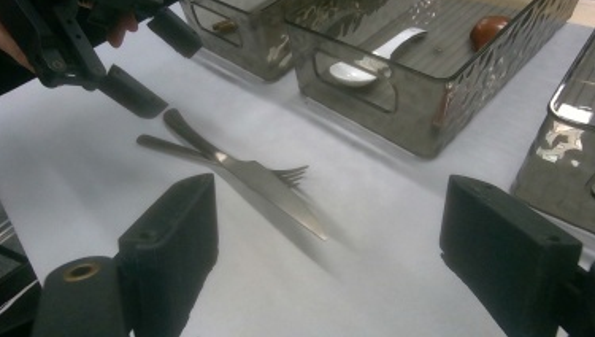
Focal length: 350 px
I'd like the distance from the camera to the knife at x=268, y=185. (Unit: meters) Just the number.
0.254

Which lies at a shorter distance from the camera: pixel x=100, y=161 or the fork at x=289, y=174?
fork at x=289, y=174

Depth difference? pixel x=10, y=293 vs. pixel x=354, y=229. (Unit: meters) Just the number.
0.139

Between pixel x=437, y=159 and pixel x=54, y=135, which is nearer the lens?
pixel x=437, y=159

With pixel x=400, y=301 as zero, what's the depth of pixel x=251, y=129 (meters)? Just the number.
0.119

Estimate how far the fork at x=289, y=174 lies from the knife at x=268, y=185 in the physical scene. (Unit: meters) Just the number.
0.032

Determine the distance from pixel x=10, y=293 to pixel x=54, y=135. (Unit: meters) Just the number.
0.184

